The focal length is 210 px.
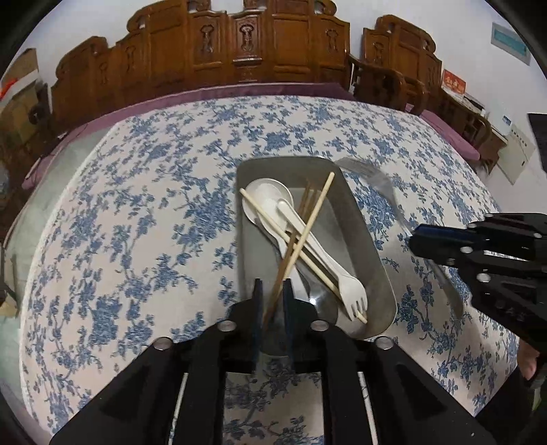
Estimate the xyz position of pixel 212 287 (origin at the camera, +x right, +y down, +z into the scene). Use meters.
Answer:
(-0.061, 0.055, 0.202)

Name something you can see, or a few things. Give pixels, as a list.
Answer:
- red sign (453,83)

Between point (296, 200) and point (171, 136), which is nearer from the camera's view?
point (296, 200)

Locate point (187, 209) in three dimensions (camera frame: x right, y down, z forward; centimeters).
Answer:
(-11.3, -3.1, 25.9)

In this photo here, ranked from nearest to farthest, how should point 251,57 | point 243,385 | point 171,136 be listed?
1. point 243,385
2. point 171,136
3. point 251,57

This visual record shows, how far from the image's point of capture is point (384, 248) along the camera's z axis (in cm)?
23.5

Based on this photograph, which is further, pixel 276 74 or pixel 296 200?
pixel 276 74

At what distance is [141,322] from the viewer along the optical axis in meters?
0.17

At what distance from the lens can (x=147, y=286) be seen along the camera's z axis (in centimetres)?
19.7

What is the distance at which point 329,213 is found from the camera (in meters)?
0.26

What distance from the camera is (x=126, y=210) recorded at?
258mm

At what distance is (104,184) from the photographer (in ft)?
0.96

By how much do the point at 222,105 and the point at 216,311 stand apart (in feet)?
1.66

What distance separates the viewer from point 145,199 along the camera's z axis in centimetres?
27.0

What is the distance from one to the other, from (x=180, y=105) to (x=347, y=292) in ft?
2.04

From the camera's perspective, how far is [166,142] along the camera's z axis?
0.36 m

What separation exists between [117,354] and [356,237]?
0.29 m

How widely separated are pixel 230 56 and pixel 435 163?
1110 millimetres
